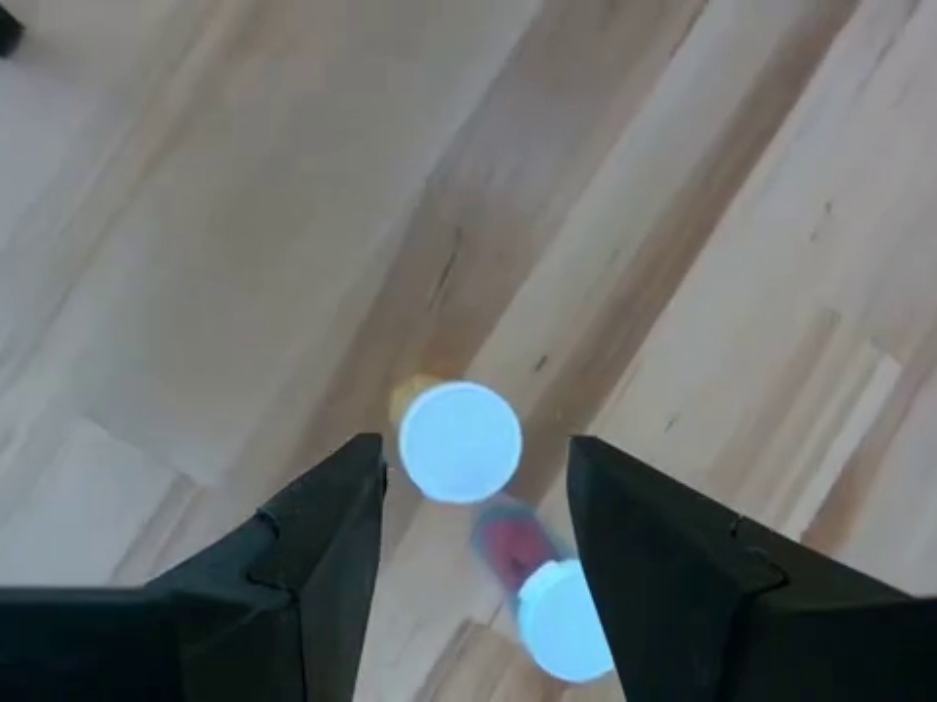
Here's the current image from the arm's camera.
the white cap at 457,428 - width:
26mm
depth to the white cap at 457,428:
133mm
